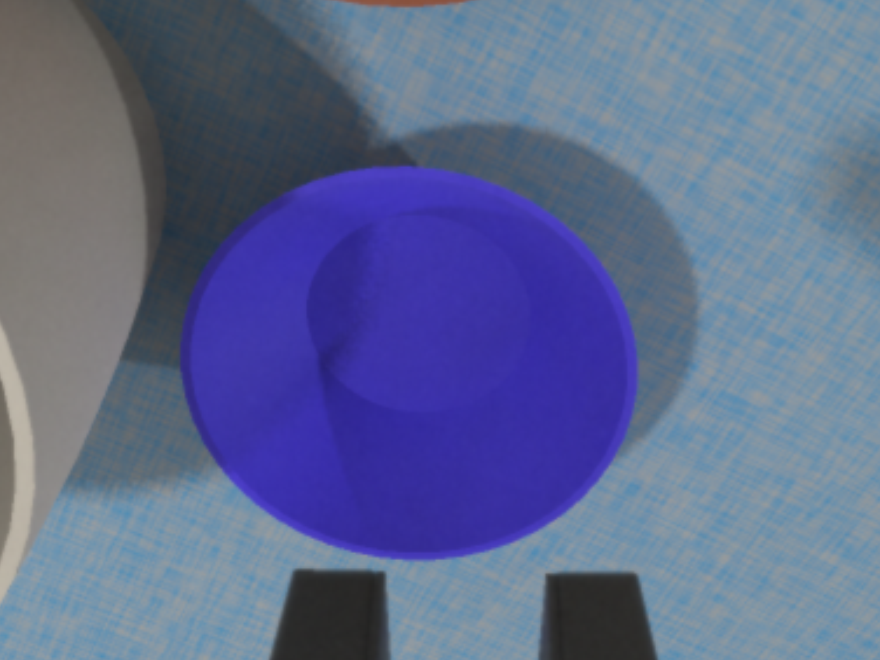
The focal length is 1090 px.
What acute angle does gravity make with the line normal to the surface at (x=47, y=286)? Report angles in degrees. 87 degrees
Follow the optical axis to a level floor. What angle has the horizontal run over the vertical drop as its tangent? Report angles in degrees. 30 degrees
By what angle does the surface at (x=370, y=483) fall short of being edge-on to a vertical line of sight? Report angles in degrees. 36 degrees
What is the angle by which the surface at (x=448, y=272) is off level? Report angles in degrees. 0 degrees
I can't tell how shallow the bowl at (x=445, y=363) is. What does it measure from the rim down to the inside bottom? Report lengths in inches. 1.4 inches
